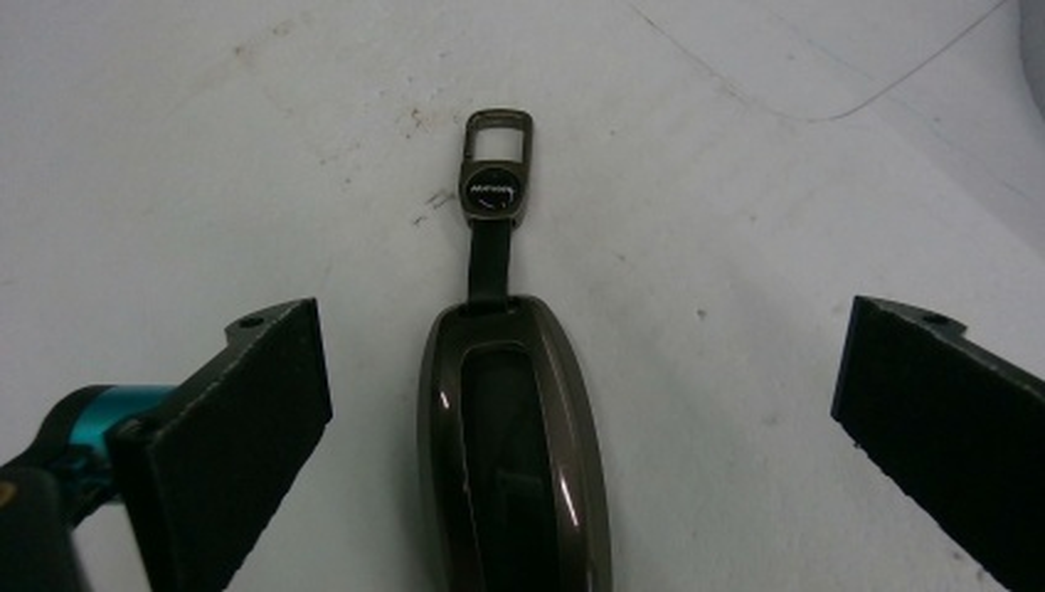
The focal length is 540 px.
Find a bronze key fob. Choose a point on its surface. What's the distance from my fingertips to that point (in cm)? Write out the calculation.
Where the fingertips would meet: pixel (563, 336), depth ~ 11.2 cm
Bronze key fob: pixel (513, 487), depth ~ 11.2 cm
Forward = object depth - fingertip depth = 11.2 - 11.2 = 0.0 cm
Right of the fingertips ~ -1.0 cm
Down from the fingertips ~ 3.1 cm
Distance = sqrt(forward**2 + right**2 + down**2) = sqrt(0.0**2 + (-1.0)**2 + 3.1**2) = 3.3 cm
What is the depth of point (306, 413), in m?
0.086
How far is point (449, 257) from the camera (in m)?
0.151
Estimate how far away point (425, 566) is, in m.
0.125
